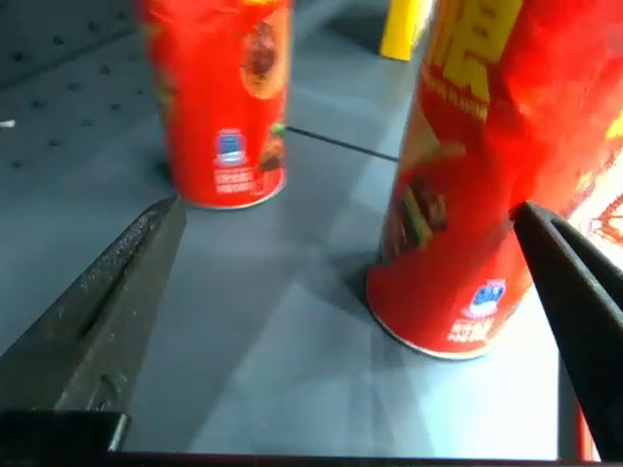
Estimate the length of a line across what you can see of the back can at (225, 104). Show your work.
Actual span ≈ 6.0 cm
Edges: (162, 104), (286, 104)
Apparent span = 286 - 162 = 124 px
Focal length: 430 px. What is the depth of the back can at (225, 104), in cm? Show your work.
Distance = focal length * actual span / apparent span = 430 * 6.0 / 124 = 20.8 cm
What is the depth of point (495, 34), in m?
0.105
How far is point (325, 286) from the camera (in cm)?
20.5
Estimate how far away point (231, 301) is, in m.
0.195
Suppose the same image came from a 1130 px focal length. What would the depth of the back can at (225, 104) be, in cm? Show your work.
Distance = focal length * actual span / apparent span = 1130 * 6.0 / 124 = 54.7 cm
